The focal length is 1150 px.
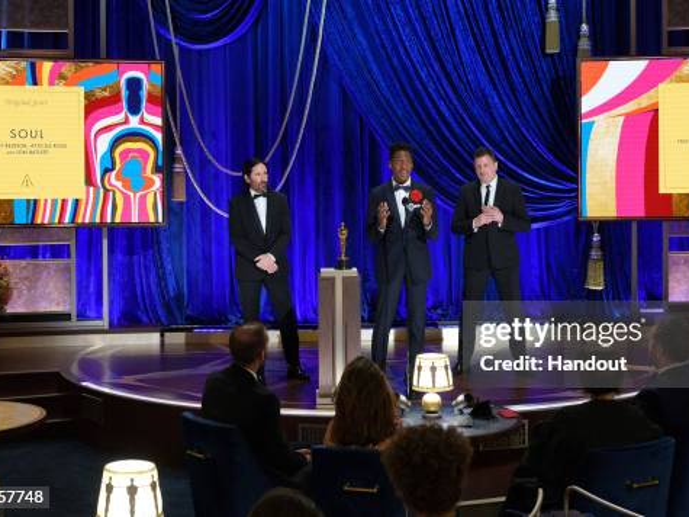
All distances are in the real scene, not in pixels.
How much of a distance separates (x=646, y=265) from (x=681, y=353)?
192 inches

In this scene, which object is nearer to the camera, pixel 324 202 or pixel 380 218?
pixel 380 218

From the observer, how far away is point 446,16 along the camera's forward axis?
8550 millimetres

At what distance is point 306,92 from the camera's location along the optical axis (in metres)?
8.62

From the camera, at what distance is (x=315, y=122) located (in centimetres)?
870

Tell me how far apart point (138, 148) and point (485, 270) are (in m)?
2.81

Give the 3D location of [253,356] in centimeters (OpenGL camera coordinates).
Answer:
(-32, -34, -402)

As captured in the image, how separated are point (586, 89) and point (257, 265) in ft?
9.23

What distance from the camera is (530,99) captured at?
28.0ft

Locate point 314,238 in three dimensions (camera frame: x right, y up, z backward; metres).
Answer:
(-0.23, 0.15, -8.72)

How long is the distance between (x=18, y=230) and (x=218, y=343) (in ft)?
5.52

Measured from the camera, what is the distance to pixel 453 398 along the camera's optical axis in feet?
19.6

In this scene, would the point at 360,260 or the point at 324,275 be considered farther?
the point at 360,260

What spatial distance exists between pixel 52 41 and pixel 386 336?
385cm

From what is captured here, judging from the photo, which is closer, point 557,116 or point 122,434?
point 122,434

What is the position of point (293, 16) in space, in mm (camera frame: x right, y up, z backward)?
(-379, 1806, -8596)

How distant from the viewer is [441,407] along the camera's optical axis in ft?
15.9

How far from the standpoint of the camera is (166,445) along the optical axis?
19.9 ft

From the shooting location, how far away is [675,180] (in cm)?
786

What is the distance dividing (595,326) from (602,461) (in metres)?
4.81

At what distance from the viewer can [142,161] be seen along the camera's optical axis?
8.03 metres
